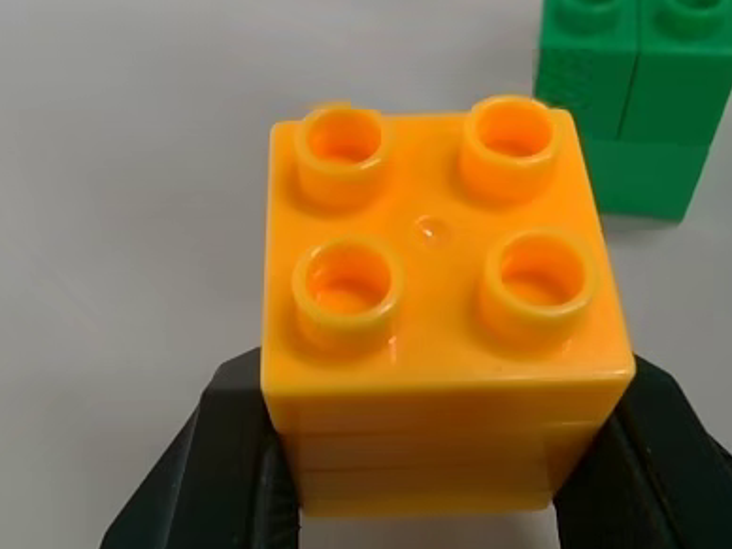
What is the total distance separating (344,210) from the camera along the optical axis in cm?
7.7

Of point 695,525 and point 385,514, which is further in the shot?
point 385,514

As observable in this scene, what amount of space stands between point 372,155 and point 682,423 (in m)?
0.04

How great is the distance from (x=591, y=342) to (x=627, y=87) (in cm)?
7.7

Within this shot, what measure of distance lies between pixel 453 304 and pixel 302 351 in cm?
1.5

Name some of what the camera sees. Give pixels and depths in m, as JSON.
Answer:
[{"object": "cube", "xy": [434, 300], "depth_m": 0.071}]

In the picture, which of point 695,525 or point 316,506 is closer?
point 695,525

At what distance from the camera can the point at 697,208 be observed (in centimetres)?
14.8

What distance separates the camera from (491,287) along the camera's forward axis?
6.6 centimetres

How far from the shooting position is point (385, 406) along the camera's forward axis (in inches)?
2.69

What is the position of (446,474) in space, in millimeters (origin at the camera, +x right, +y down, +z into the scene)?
(9, 22, 80)

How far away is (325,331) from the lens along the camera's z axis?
0.07 meters

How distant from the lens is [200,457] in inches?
2.73

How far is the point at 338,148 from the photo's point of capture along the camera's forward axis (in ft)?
0.27

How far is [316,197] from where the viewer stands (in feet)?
0.25

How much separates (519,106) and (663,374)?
3.2cm

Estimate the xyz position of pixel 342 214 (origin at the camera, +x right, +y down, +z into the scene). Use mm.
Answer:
(-2, -6, 77)
